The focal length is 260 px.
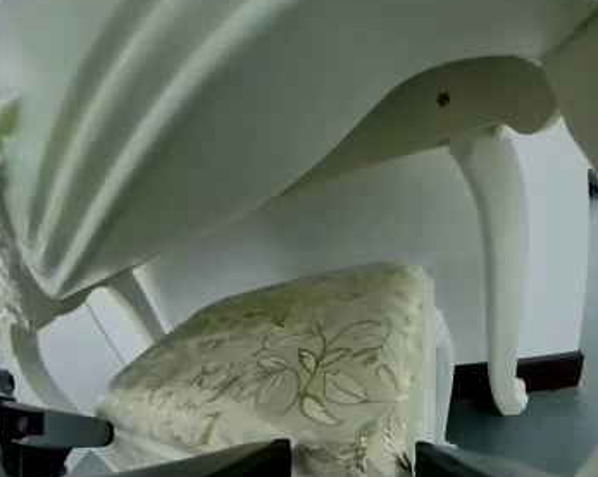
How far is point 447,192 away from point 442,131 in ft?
0.47

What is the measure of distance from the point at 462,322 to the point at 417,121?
0.38 meters

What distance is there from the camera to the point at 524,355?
36.0 cm

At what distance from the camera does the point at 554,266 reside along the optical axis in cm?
32.6

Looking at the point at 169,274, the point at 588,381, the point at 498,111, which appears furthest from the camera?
the point at 169,274

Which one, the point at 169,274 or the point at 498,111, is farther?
the point at 169,274

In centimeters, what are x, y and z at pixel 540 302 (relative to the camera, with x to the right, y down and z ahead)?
(43.8, 9.1, 34.1)

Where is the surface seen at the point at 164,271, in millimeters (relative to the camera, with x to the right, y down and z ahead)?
(-365, 74, 689)

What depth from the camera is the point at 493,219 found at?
294 millimetres

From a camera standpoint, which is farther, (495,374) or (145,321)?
(145,321)

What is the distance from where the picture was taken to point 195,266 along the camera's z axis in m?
0.65

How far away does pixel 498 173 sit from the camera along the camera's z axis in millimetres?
263

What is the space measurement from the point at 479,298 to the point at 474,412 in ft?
0.82

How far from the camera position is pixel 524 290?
29.2 cm

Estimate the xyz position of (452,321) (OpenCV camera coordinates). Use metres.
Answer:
(0.303, 0.153, 0.436)

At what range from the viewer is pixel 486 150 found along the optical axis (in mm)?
258

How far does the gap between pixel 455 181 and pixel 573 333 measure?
0.40 m

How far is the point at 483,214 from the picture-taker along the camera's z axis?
1.015 ft

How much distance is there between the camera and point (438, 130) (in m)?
0.29

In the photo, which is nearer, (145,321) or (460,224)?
(460,224)

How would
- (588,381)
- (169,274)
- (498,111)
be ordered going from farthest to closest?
(169,274), (588,381), (498,111)

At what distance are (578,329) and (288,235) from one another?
63.1 centimetres
